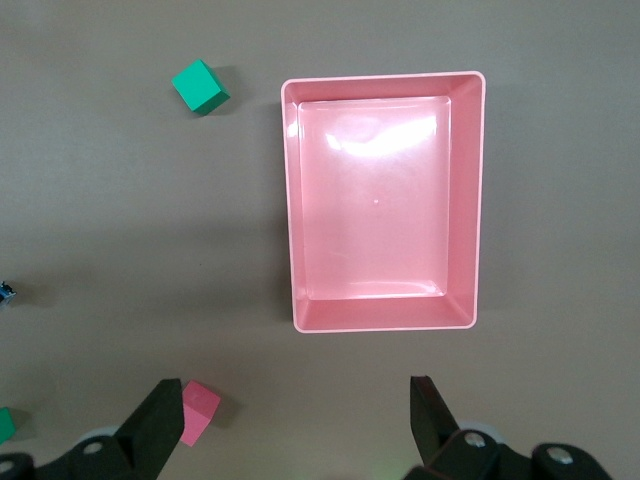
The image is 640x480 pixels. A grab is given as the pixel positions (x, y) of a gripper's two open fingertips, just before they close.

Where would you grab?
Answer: [[183, 104], [224, 74]]

